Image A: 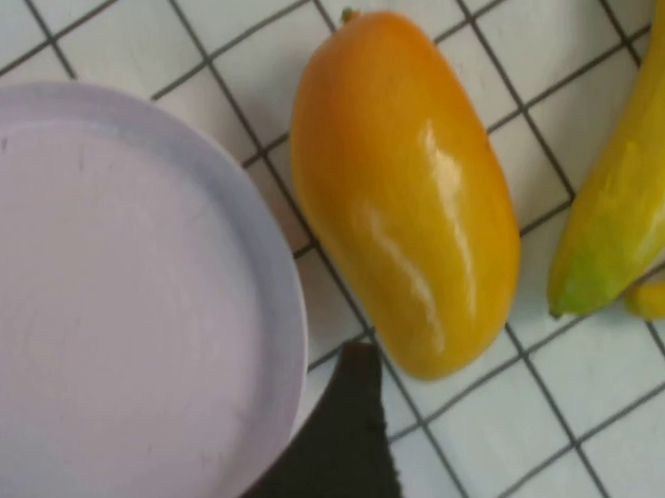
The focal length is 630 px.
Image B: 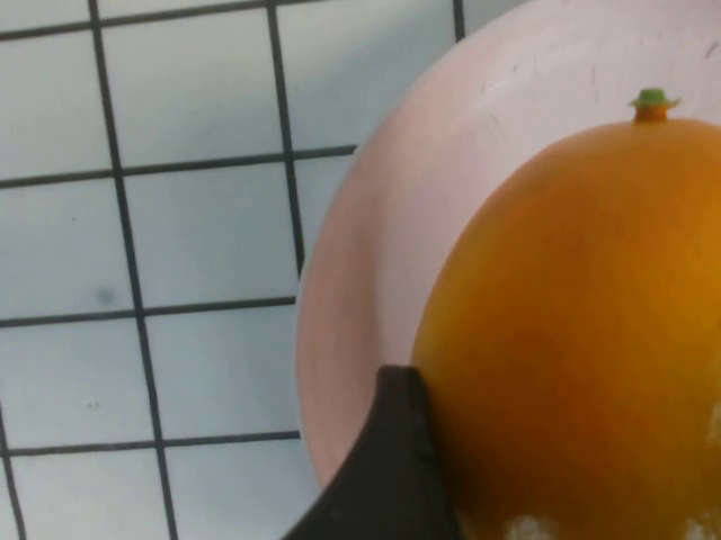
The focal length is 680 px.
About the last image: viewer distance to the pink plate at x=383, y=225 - 7.0 inches.
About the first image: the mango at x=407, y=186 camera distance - 7.5 inches.
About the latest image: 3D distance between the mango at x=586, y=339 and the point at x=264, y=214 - 4.7 inches.
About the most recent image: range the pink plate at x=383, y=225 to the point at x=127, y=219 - 2.9 inches.
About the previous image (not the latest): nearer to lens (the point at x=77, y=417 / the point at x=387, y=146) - The point at x=387, y=146.
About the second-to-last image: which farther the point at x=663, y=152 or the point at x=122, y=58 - The point at x=122, y=58.
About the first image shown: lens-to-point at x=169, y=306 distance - 9.7 inches.
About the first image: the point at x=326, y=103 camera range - 7.8 inches.
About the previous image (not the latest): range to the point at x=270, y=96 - 9.8 inches.
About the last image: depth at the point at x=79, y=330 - 8.0 inches.
